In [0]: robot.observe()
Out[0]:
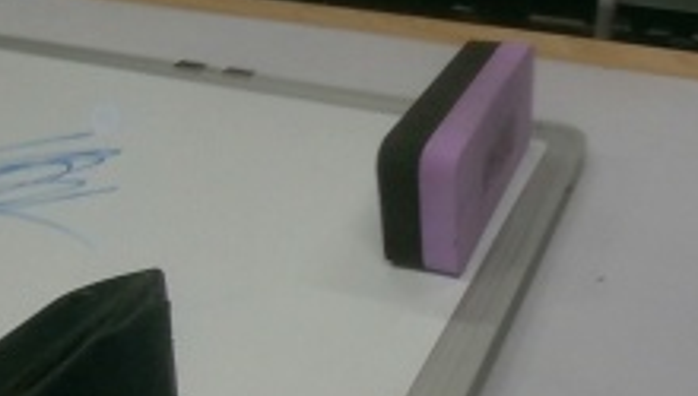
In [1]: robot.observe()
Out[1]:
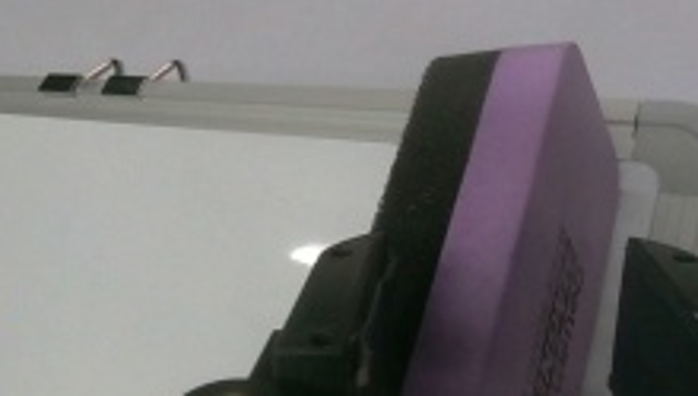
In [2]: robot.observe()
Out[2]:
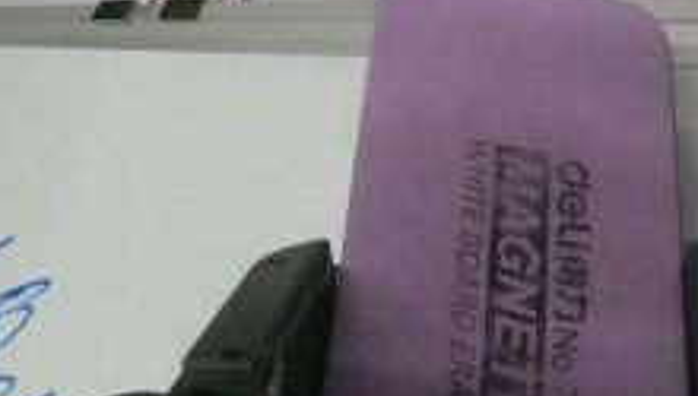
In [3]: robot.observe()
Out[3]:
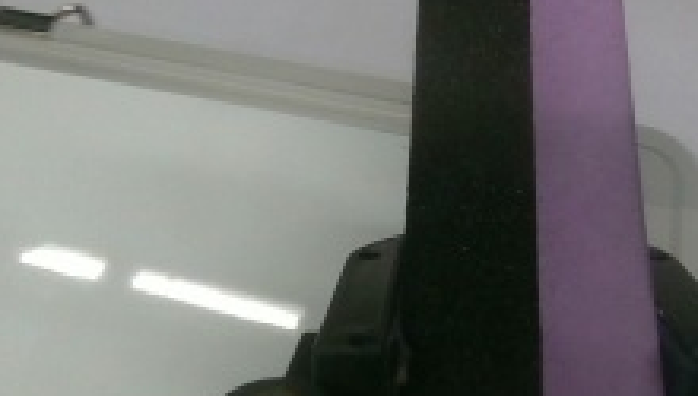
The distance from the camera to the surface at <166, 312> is 17.0 cm.
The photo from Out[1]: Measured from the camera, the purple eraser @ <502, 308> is 8.4 cm away.
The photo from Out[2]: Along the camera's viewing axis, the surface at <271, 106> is 19.3 cm out.
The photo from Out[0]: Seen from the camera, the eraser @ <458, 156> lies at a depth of 22.0 cm.
